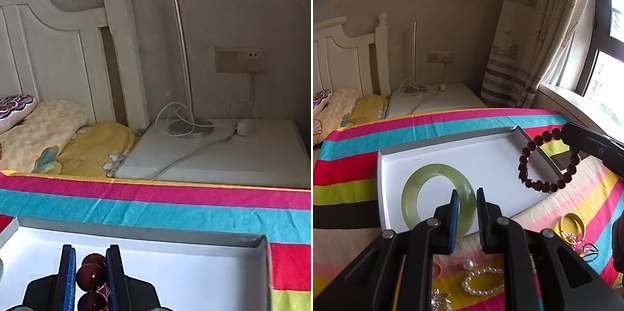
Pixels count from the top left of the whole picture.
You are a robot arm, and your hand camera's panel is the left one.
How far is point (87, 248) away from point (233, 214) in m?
0.177

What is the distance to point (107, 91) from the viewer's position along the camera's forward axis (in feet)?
3.656

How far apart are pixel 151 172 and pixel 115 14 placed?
1.817 ft

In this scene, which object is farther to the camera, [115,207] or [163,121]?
[163,121]

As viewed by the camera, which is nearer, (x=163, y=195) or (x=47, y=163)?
(x=163, y=195)

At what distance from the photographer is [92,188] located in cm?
45.4

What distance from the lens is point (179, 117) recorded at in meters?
0.984

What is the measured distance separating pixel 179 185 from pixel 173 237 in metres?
0.141

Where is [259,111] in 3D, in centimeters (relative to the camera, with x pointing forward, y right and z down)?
(103.6, 36.1, -15.1)

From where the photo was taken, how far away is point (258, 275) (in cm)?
26.7

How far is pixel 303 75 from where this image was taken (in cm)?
94.4

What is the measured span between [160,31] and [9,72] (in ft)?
2.107

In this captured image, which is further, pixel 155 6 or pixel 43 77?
pixel 43 77

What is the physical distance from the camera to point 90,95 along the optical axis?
3.725 feet

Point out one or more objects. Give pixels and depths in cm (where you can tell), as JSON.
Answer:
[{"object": "tray", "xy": [213, 280], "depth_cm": 27.7}, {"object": "bead bracelet", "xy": [96, 308]}]

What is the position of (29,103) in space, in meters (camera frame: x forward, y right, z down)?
(1.038, -0.439, -0.192)

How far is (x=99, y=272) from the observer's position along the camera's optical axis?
0.337 feet

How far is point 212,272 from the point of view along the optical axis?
0.287 m
